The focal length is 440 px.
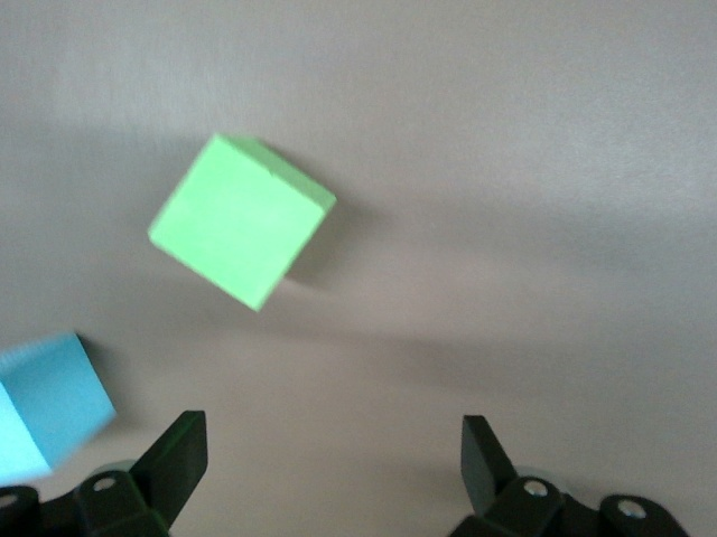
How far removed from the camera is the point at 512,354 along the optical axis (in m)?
0.275

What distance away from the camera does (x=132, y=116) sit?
245 mm

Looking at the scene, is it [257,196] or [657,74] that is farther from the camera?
[657,74]

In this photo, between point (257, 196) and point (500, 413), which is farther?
point (500, 413)

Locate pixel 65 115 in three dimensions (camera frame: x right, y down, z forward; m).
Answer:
(-0.169, -0.090, 0.246)

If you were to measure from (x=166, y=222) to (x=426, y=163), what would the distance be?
5.53 inches

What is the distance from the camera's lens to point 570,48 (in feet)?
0.750

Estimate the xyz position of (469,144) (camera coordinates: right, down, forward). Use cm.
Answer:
(6.1, -7.2, 24.3)

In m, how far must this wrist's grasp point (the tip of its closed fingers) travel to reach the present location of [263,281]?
0.079

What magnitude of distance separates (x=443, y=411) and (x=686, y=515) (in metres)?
0.191

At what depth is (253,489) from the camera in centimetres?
30.7

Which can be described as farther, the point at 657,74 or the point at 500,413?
the point at 500,413

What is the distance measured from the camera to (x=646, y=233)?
0.253 meters

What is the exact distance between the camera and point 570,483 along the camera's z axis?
0.298 meters

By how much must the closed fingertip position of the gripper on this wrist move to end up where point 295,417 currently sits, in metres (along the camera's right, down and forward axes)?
(-0.035, 0.035, 0.127)

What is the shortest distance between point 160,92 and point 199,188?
0.088 metres

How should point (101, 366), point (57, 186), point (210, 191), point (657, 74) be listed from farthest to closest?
point (101, 366) > point (57, 186) > point (657, 74) > point (210, 191)

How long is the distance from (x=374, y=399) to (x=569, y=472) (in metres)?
0.145

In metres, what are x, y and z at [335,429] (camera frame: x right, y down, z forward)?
(-0.018, 0.105, 0.293)

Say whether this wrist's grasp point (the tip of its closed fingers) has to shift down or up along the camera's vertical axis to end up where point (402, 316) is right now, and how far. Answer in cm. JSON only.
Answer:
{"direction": "up", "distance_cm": 3.6}

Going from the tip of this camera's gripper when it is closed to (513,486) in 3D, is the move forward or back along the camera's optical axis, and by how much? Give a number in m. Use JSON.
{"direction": "back", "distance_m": 0.057}

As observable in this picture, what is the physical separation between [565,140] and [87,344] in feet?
1.048

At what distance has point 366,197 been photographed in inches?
9.93

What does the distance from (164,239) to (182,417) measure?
9.2cm

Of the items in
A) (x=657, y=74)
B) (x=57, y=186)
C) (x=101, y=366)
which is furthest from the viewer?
(x=101, y=366)

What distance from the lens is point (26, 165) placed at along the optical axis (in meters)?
0.253

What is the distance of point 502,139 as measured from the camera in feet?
0.793
